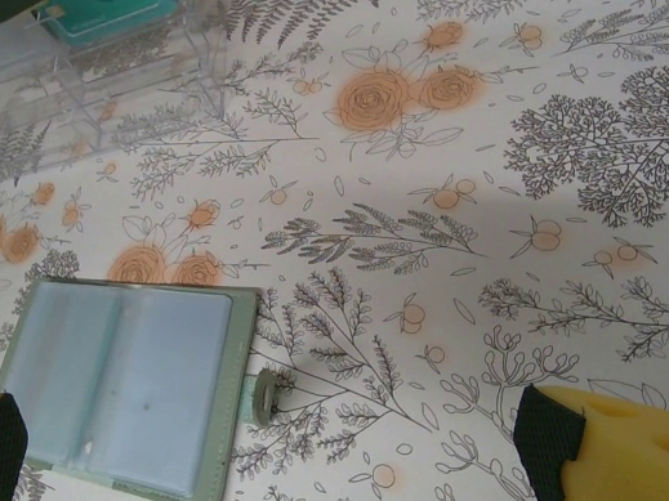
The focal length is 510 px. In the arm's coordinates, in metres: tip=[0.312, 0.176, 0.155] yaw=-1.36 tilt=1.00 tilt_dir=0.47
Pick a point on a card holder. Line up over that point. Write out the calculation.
Card holder: at (119, 385)
Spot straight below the gripper: (399, 461)
Offset right in the image ≈ -0.137 m
Offset up in the image ≈ 0.042 m
Image right, in the arm's axes = (cos(yaw), sin(yaw)) = (cos(-1.36), sin(-1.36)) = (0.209, -0.978)
Image up, in the arm's axes = (-sin(yaw), cos(yaw)) = (0.978, 0.209)
Move = offset right · image right + offset up · image up = -0.137 · (0.209, -0.978) + 0.042 · (0.978, 0.209) = (0.012, 0.143) m
Goal = tip + move = (0.312, 0.176) + (0.012, 0.143) = (0.324, 0.319) m
Length of the move = √(0.012² + 0.143²) = 0.144 m
Already lined up (within 0.02 m)? 0.144 ≥ 0.02, so no
